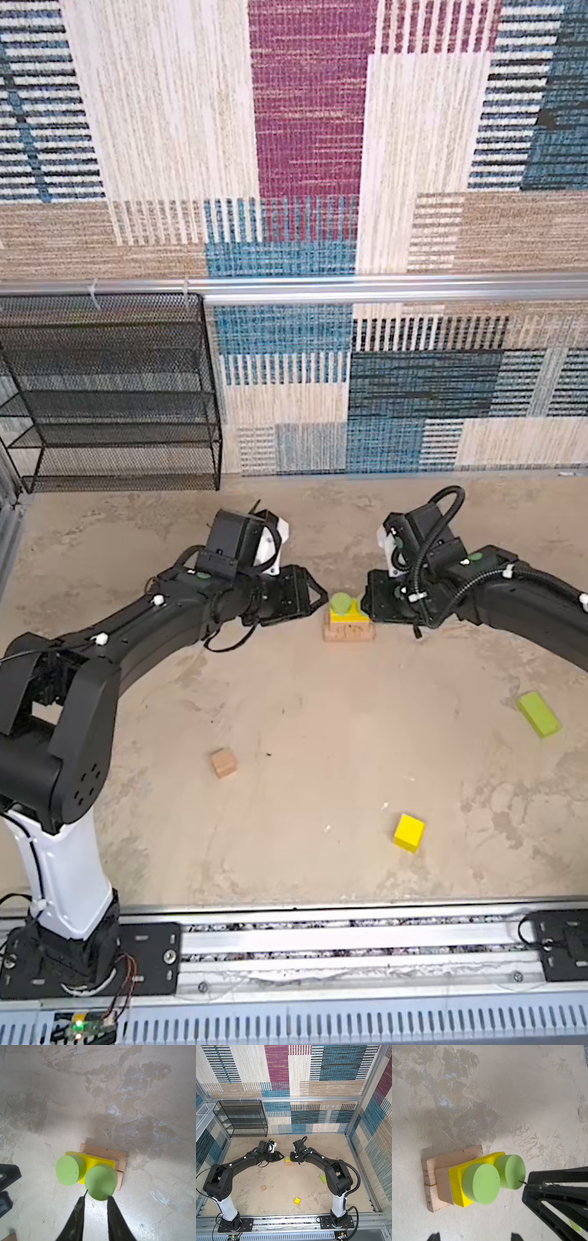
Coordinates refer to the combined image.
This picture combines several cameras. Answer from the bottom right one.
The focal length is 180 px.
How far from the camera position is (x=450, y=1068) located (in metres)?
0.22

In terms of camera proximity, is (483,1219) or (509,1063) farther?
(509,1063)

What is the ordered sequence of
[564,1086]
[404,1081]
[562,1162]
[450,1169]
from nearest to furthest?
[450,1169] < [404,1081] < [562,1162] < [564,1086]

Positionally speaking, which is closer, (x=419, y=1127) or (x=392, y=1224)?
(x=392, y=1224)

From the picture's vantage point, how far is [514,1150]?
0.946ft

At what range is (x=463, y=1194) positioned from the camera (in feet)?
0.48

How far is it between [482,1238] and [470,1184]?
12.5 cm

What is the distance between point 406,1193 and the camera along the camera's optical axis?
0.562ft

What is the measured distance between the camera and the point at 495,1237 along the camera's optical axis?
248 mm

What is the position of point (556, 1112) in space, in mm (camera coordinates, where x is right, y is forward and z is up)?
(146, 398, 66)

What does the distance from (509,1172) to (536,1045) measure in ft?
1.02

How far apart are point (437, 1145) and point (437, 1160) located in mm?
22

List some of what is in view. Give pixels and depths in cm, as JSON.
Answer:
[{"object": "tan bars", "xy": [451, 1158], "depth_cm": 19.3}, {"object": "yellow bar", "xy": [457, 1190], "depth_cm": 15.1}]

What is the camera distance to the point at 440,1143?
200 millimetres

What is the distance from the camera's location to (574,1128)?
1.485ft

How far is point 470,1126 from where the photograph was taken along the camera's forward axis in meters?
0.23

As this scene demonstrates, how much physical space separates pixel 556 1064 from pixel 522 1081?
0.16 metres

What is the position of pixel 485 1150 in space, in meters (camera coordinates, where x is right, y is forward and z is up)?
(-0.008, 0.246, -0.008)
